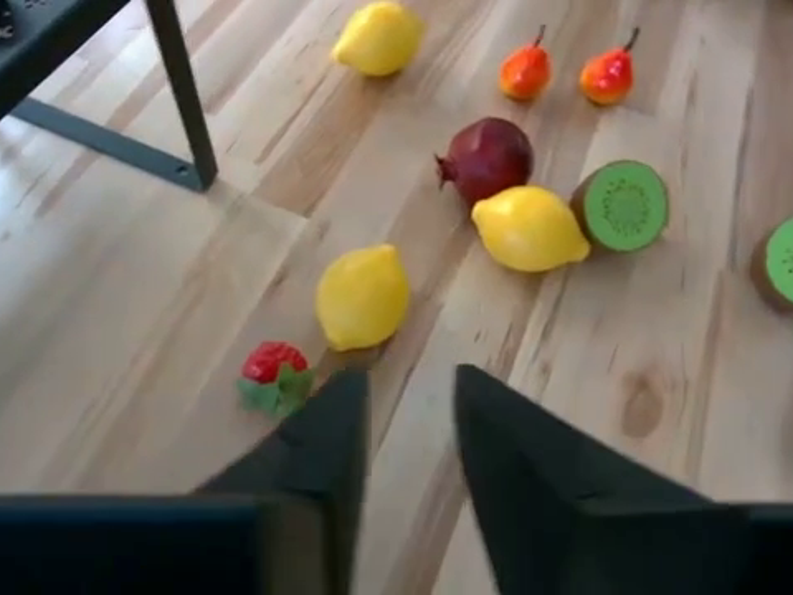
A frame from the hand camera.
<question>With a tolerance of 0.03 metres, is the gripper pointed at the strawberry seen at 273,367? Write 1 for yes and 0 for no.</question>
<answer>0</answer>
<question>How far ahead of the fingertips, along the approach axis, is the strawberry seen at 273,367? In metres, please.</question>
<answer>0.112 metres along the approach axis.</answer>
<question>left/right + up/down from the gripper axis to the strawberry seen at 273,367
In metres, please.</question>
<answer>You'd move 0.049 metres to the left and 0.050 metres down.</answer>
